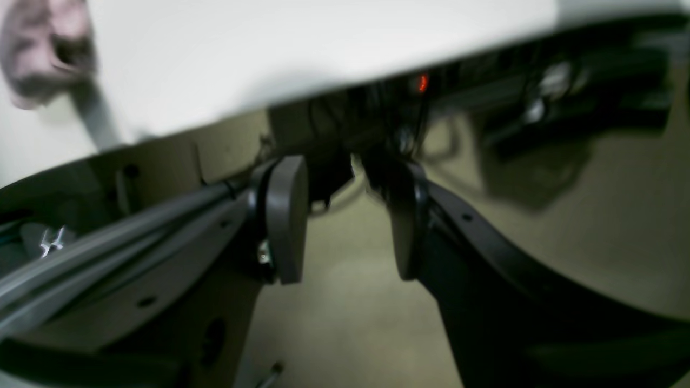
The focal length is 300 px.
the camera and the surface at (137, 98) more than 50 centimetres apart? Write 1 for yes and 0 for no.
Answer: 0
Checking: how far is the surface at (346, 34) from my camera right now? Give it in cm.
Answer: 14
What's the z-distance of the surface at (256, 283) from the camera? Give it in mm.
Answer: 88
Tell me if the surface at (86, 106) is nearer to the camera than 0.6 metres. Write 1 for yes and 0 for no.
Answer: 1
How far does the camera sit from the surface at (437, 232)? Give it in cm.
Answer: 8
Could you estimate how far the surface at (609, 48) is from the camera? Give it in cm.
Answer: 11
